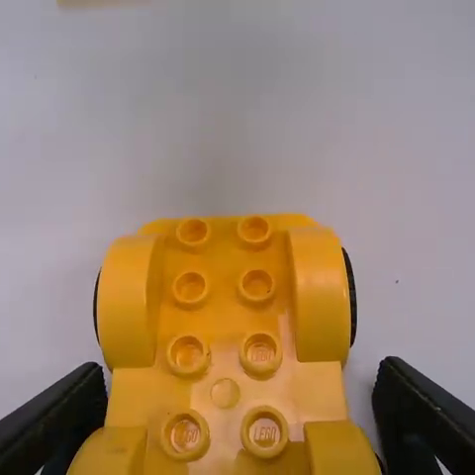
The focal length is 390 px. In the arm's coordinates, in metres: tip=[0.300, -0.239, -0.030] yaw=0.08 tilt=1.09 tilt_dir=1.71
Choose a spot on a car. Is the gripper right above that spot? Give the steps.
Car: pixel (223, 332)
Going straight down, the gripper lands at: (241, 381)
Error right in the image ~ -0.002 m
Error up in the image ~ 0.004 m
Image right, in the arm's axes = (cos(yaw), sin(yaw)) = (cos(0.08), sin(0.08)) = (0.997, 0.080)
Image up, in the arm's axes = (-sin(yaw), cos(yaw)) = (-0.080, 0.997)
Move = error right * image right + error up * image up = -0.002 * (0.997, 0.080) + 0.004 * (-0.080, 0.997) = (-0.002, 0.004) m
Target = tip + move = (0.300, -0.239) + (-0.002, 0.004) = (0.298, -0.235) m
Distance to move = sqrt((-0.002)**2 + 0.004**2) = 0.004 m
Lined up (within 0.02 m)? 0.004 < 0.02, so yes
